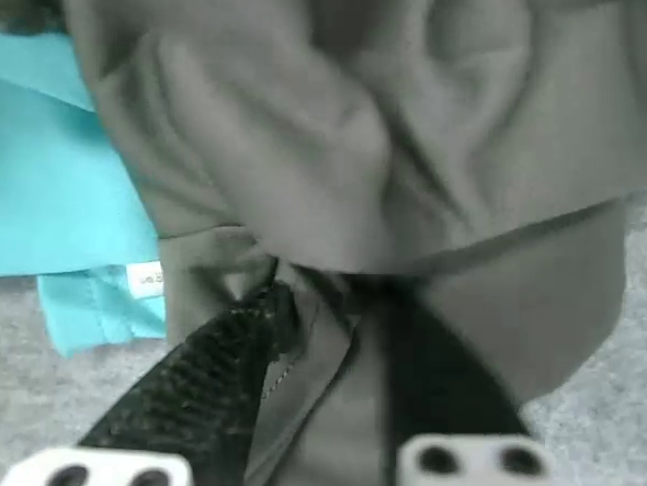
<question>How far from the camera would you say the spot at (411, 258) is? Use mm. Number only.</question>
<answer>129</answer>
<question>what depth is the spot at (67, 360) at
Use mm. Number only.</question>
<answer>143</answer>
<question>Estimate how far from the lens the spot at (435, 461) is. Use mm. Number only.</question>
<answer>78</answer>
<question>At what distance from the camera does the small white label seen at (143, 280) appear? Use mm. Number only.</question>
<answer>138</answer>
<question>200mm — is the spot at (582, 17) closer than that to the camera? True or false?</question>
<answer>True.</answer>
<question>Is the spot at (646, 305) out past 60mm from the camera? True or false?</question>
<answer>True.</answer>
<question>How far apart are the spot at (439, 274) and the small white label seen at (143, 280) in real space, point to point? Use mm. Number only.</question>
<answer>80</answer>
